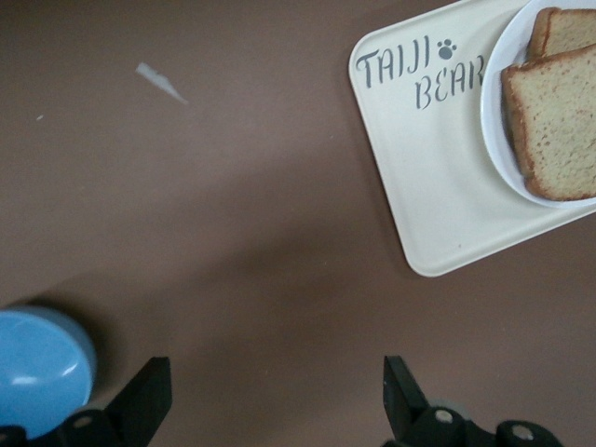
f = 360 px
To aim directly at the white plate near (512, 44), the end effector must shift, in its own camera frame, up.
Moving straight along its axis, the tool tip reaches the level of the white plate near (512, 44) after 0.21 m.
